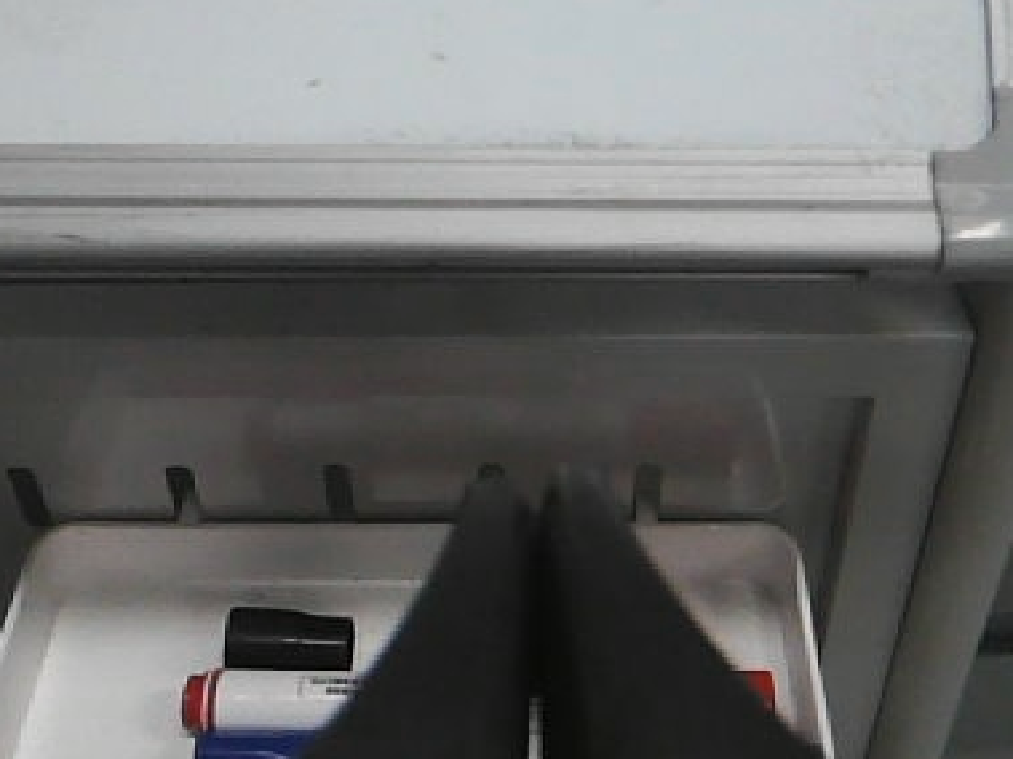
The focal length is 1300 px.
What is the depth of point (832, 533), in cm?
33.7
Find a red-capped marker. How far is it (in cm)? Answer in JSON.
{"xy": [279, 698], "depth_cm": 32.6}
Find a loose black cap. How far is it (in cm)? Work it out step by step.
Pixel: (287, 634)
Endpoints: (225, 638), (354, 638)
Span in pixels = 354 - 225 = 129 px
Real span ≈ 3.2 cm
Depth = focal length × real span / span in pixels = 1300 × 3.2 / 129 = 32.2 cm
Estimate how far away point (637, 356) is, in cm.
28.5
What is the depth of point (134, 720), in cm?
32.9
